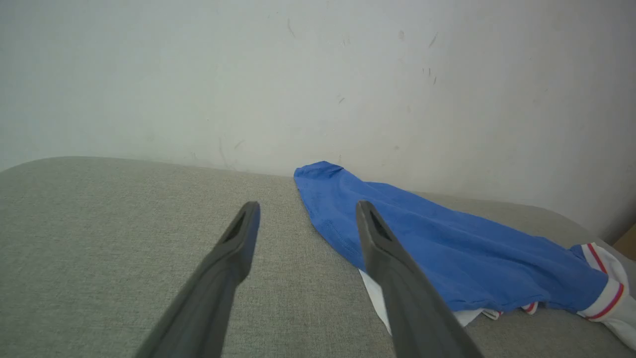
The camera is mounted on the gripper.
* **depth at point (223, 196):** 33.5 cm.
* **spatial distance point (223, 196) to point (240, 256):** 27.6 cm.
* **more distant: point (539, 324) or point (240, 256):** Point (539, 324).
